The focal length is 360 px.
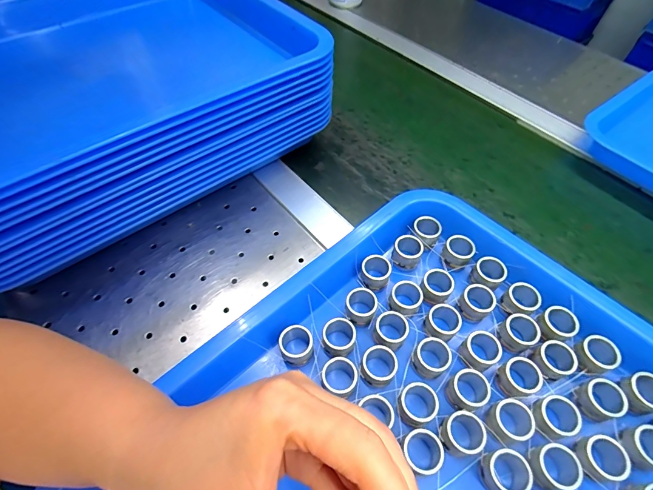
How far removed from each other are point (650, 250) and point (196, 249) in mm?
449

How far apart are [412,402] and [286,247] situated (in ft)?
0.558

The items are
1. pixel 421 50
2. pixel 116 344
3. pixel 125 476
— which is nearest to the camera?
pixel 125 476

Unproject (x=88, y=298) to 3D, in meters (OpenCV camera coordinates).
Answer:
(-0.203, 0.045, 0.306)

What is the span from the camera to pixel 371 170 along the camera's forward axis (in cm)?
41.4

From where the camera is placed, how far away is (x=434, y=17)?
1588 millimetres

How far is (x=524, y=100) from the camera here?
0.501 m

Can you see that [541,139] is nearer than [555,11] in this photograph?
Yes

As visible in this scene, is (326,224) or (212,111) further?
(326,224)

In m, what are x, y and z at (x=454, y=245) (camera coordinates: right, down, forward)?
(0.114, 0.000, 0.319)

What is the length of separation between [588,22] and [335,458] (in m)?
1.896

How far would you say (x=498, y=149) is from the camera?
1.480 feet

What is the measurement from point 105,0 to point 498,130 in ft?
1.695

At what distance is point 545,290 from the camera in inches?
11.54

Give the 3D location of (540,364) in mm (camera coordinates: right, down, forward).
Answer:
(159, 89, 267)

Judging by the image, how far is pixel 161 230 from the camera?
35.1cm

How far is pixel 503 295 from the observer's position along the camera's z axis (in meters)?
0.304

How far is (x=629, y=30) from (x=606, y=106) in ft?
5.196

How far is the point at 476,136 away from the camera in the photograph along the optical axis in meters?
0.460

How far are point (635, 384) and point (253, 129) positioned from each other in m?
0.359

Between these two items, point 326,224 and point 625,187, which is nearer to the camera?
point 326,224

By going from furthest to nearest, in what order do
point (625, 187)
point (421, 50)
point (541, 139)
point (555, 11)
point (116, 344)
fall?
1. point (555, 11)
2. point (421, 50)
3. point (541, 139)
4. point (625, 187)
5. point (116, 344)

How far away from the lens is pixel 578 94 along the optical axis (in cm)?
50.6
